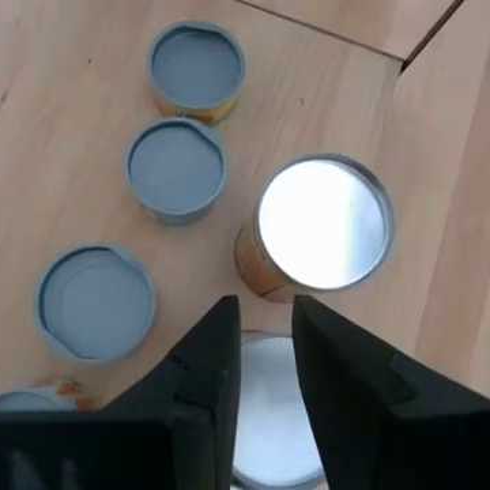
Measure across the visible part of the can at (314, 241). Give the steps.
Physical span ~ 6.4 cm
Edges: (296, 161), (326, 290)
Apparent span = sqrt((326 - 296)**2 + (290 - 161)**2) = 132 px
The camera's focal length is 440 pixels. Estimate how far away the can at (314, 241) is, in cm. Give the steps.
Distance from the camera = focal length * physical span / apparent span = 440 * 6.4 / 132 = 21.3 cm
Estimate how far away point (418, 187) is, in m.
0.373
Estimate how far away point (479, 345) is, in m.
0.352
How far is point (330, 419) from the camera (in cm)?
8.1
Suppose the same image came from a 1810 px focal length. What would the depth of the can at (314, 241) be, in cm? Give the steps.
Distance from the camera = focal length * physical span / apparent span = 1810 * 6.4 / 132 = 87.8 cm
